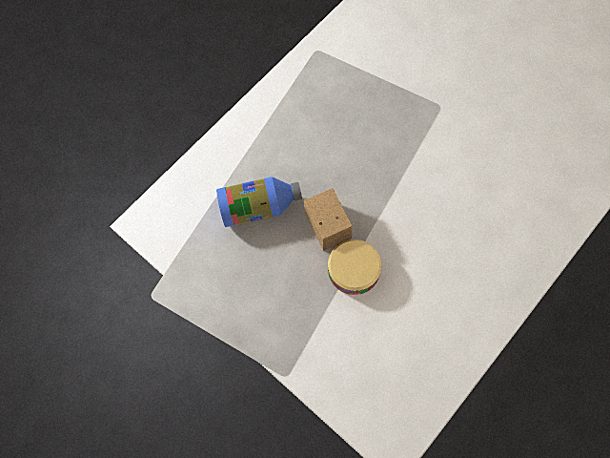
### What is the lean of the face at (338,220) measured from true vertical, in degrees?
About 89 deg

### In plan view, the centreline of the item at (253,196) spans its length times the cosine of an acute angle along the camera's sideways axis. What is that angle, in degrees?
About 13 deg

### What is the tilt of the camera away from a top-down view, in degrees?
About 21 deg

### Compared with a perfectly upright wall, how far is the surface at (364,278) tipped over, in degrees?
About 90 deg

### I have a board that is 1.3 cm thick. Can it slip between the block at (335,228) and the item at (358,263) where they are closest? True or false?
False

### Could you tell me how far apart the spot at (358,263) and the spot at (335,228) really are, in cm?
About 6.7 cm

